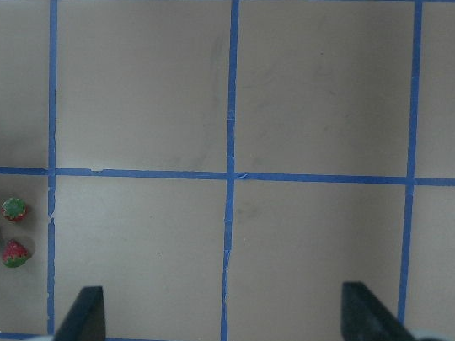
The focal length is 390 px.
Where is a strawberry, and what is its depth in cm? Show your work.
Location: (16, 254)
Endpoints: (6, 247), (22, 264)
Size in the image = sqrt((22 - 6)^2 + (264 - 247)^2) = 23 px
Actual size: about 3.1 cm
Distance = focal length * actual size / size in the image = 390 * 3.1 / 23 = 52.6 cm
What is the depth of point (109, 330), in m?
0.55
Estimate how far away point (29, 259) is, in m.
0.55
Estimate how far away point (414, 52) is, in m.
0.51
